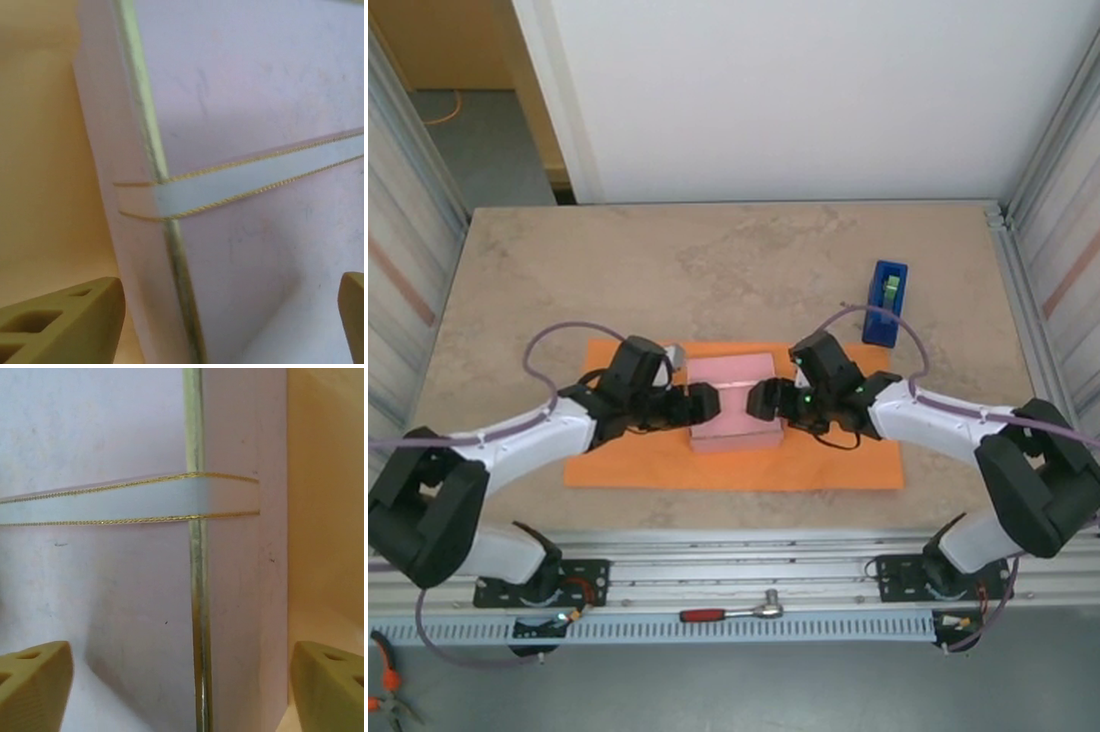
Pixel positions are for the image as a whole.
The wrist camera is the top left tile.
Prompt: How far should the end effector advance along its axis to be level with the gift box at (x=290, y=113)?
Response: 0.026 m forward.

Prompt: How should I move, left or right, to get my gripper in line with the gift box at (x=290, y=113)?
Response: Right!

